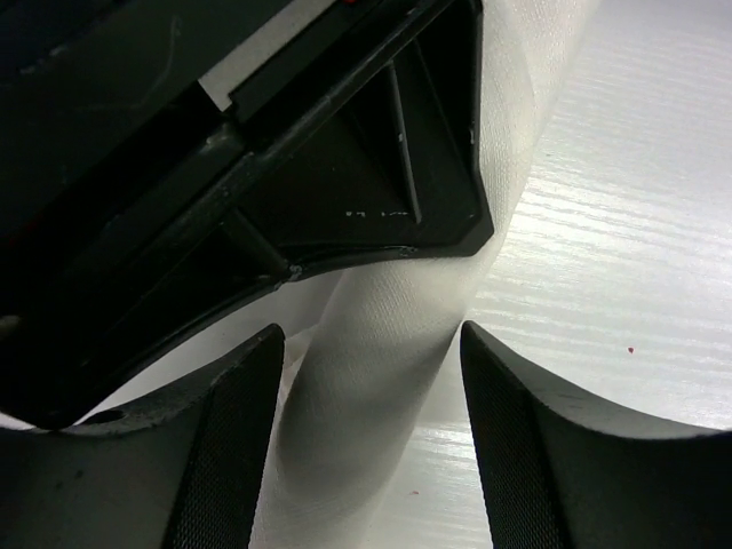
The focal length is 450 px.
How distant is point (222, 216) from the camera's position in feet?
0.22

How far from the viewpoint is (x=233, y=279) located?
77 mm

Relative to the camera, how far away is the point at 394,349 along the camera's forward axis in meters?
0.14

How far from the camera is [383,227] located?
10.6cm

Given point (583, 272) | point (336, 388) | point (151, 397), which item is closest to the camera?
point (151, 397)

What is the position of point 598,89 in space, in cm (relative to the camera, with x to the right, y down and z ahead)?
(8.2, -6.8, 16.1)

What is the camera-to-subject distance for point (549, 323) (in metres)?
0.17

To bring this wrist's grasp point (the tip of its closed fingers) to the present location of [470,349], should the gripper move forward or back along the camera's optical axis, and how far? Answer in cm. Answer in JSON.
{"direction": "back", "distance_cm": 1.9}

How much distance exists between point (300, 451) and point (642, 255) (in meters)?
0.14

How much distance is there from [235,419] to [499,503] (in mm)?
63

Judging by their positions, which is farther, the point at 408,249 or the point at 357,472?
the point at 357,472

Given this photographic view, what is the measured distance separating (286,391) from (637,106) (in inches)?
6.51

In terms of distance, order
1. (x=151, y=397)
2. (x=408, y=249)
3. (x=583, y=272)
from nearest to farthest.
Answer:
(x=151, y=397)
(x=408, y=249)
(x=583, y=272)

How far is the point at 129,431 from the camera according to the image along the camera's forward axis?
0.06m

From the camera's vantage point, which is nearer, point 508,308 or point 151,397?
point 151,397

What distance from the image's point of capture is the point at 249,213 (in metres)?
0.08

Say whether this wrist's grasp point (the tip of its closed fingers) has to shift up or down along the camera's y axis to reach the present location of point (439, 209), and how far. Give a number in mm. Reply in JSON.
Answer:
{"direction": "up", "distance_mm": 36}

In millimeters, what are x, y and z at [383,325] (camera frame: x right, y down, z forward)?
(3, 15, 137)

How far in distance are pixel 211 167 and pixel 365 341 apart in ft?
0.28

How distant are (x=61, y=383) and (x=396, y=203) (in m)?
0.07

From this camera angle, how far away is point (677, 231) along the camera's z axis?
0.538ft

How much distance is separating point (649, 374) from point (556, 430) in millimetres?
123

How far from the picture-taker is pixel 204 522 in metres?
0.08

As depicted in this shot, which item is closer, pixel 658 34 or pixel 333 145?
pixel 333 145

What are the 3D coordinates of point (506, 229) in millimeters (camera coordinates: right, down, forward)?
(43, -15, 145)

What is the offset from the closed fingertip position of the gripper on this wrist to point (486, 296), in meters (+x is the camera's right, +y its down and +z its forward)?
(0.044, -0.011, 0.016)

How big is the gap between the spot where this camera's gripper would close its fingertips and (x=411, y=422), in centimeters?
3.6
